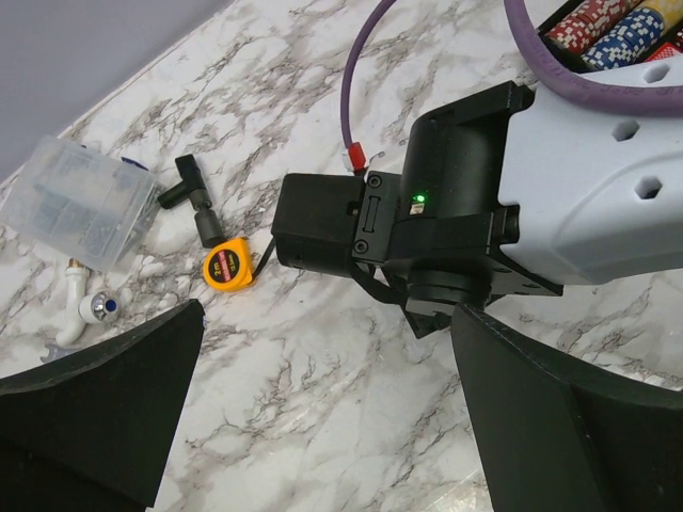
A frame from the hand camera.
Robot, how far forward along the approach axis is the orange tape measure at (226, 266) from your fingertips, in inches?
8.7
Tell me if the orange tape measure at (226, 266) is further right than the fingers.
No.
